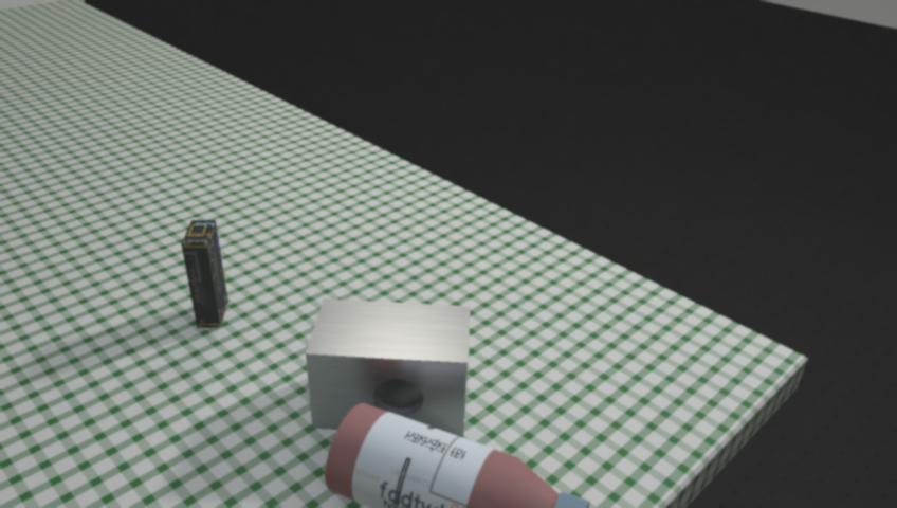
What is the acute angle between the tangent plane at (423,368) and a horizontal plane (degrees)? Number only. 90
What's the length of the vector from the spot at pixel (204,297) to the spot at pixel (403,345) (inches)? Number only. 6.1
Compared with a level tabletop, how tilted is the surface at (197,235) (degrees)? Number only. 0
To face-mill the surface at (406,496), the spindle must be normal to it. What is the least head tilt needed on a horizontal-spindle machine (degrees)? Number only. 21
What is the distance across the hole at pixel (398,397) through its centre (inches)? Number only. 1.1
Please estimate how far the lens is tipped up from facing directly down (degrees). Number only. 58
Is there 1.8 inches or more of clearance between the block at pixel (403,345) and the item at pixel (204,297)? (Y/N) Y
